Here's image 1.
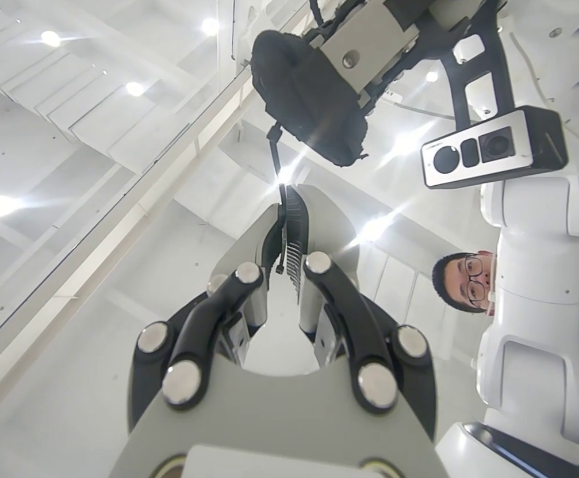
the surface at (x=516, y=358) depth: 0.4 m
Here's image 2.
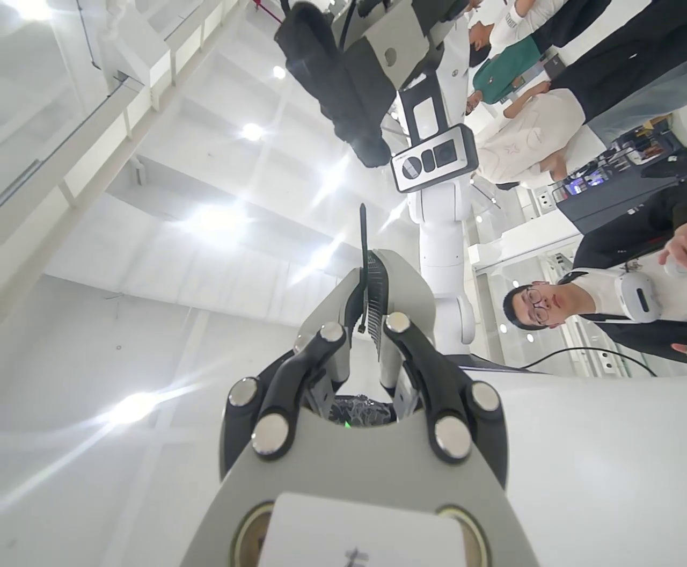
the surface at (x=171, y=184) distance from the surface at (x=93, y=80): 1.7 m
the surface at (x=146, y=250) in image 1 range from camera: 4.6 m
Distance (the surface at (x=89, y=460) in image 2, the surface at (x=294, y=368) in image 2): 5.2 m
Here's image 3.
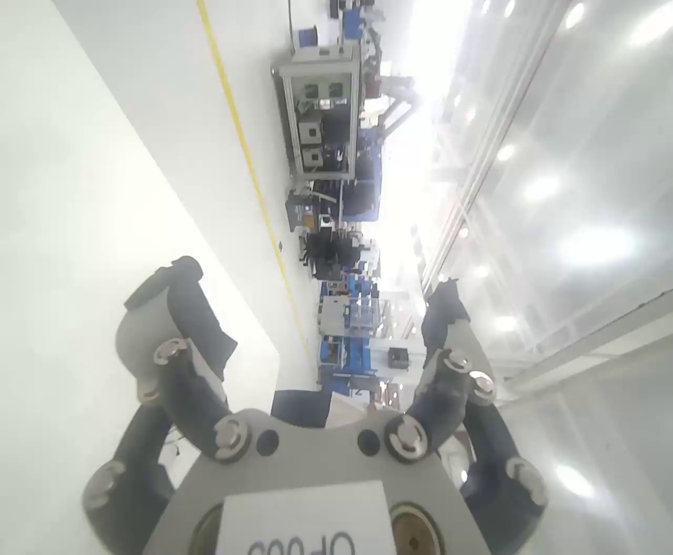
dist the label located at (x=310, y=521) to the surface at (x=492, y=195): 6.3 m
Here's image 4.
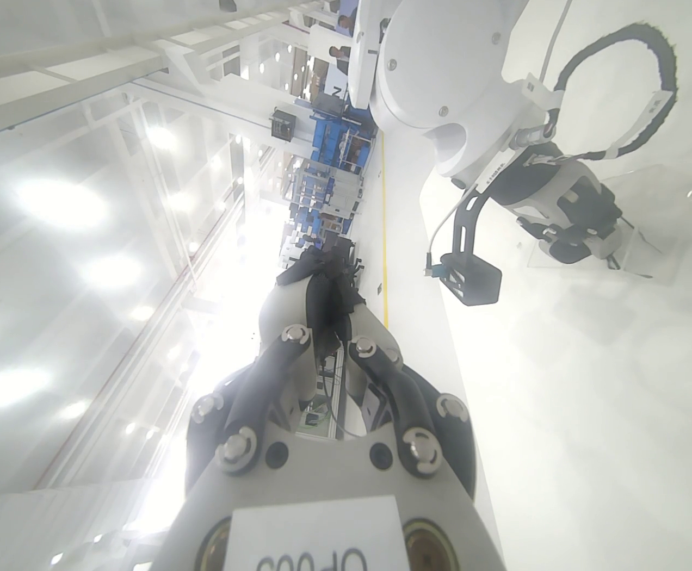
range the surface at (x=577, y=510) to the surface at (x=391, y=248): 2.8 m
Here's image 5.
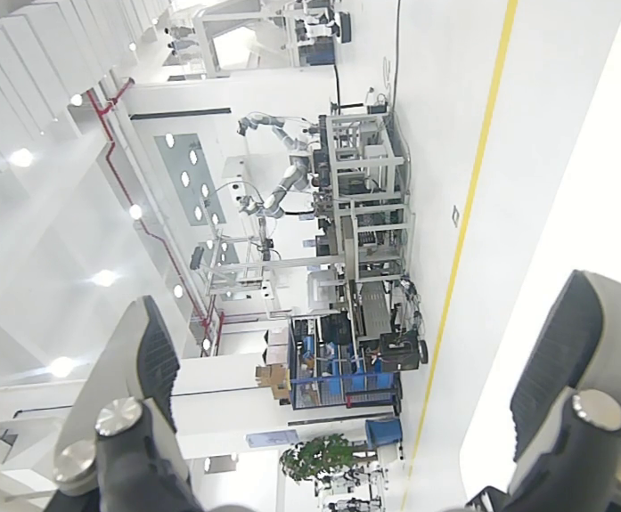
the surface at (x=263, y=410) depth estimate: 5.8 m
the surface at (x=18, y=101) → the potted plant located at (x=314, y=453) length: 5.5 m
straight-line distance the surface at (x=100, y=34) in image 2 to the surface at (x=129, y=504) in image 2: 6.1 m
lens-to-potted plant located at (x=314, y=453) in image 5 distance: 5.8 m
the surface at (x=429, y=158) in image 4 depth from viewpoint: 2.5 m
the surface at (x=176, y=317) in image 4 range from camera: 5.4 m
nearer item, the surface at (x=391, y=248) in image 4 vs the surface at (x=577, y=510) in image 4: the surface at (x=577, y=510) in image 4
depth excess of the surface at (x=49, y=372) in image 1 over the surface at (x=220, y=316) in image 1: 3.8 m
